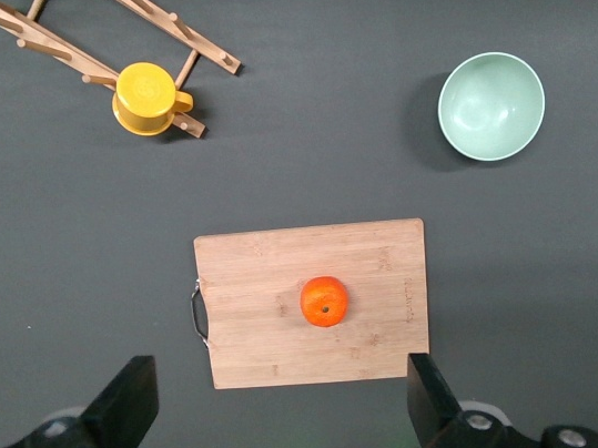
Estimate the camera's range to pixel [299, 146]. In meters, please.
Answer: 0.609
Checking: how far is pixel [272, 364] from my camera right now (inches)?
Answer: 25.7
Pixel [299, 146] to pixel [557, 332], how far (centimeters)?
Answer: 47.4
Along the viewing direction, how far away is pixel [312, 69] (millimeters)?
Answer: 591
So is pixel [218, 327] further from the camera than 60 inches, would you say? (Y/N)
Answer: N.
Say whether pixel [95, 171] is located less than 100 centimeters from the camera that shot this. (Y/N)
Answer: Y.
